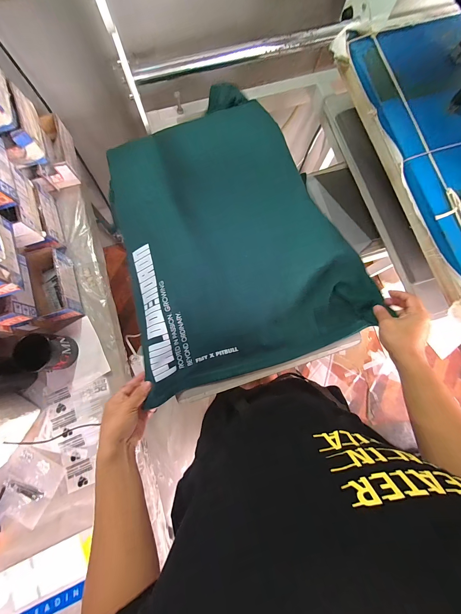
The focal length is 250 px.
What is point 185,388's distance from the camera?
0.487m

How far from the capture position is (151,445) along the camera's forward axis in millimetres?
755

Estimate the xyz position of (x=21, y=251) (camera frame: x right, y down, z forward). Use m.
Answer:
(-0.493, -0.131, 0.595)

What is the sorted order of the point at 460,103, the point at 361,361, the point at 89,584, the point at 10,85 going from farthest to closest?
the point at 361,361
the point at 10,85
the point at 460,103
the point at 89,584

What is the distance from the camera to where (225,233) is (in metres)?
0.482

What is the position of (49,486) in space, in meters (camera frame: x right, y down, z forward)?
(-0.411, 0.406, 0.571)

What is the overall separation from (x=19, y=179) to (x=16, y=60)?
0.290 m

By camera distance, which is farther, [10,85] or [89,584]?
[10,85]

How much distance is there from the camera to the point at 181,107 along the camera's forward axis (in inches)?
28.19

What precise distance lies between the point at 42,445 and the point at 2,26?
3.004 feet

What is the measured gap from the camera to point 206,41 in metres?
0.709

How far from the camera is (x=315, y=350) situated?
1.688 feet

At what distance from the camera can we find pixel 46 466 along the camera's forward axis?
0.575 meters

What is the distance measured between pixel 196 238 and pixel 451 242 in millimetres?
438

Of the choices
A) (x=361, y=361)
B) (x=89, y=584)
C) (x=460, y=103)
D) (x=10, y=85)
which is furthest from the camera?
(x=361, y=361)

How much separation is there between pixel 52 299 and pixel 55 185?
0.999ft

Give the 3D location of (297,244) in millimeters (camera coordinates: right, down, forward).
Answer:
(135, -127, 510)

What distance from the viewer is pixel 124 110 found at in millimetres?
754

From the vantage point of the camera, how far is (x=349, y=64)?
499 mm

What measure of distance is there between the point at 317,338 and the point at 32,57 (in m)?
0.921

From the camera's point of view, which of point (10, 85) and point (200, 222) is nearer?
point (200, 222)

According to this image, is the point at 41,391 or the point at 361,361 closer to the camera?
the point at 41,391

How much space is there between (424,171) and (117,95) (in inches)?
31.85
